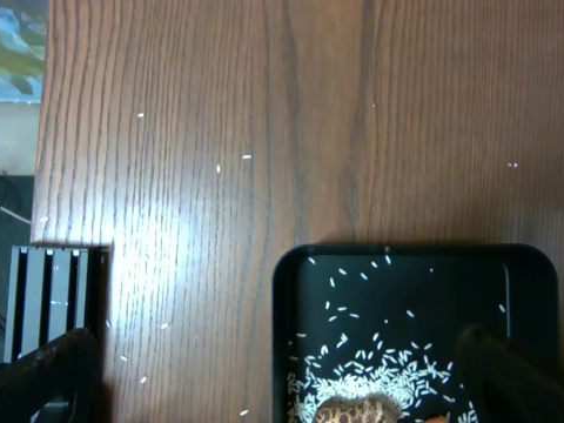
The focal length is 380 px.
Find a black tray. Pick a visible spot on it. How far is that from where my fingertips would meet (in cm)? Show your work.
Where the fingertips would meet: pixel (273, 347), depth ≈ 9.5 cm
Black tray: pixel (445, 282), depth ≈ 28.6 cm
Ahead = object depth − fingertip depth = 28.6 − 9.5 = 19.1 cm
Right of the fingertips ≈ 12.8 cm
Down from the fingertips ≈ 1.9 cm
Distance = √(ahead² + right² + down²) = √(19.1² + 12.8² + 1.9²) = 23.1 cm
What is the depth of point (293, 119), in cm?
29.8
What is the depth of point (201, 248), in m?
0.297
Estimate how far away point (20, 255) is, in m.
0.284
